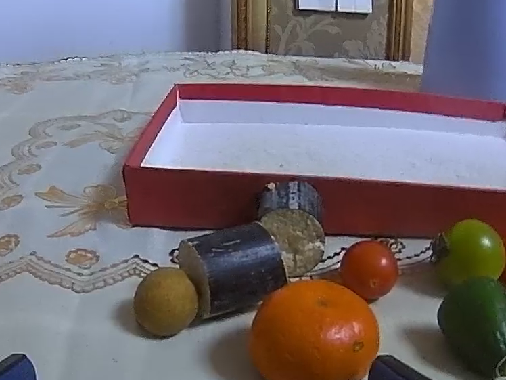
[request] Is `depth(the blue kettle) - depth(the large green tomato @ (472, 252))` negative or positive?
[reply] Positive.
[request] Turned a quarter turn clockwise, would the dark green oval fruit @ (480, 326) sit above the orange @ (314, 339) in the picture?
[reply] No.
[request] Which is nearer the right edge of the frame, the blue kettle or the dark cylinder @ (235, 267)?
[reply] The blue kettle.
[request] If I want to set a napkin beside the large green tomato @ (472, 252) on the side away from the brown round fruit @ (166, 299), which side of the large green tomato @ (472, 252) is that in the image, right or left?
[reply] Right.
[request] Towing the dark green oval fruit @ (480, 326) and the blue kettle away from the lens together, is the blue kettle the trailing one?
[reply] No.
[request] If this photo were placed immediately to the left of another photo, would the blue kettle be closer to the join than to this photo's outer edge?
[reply] Yes.
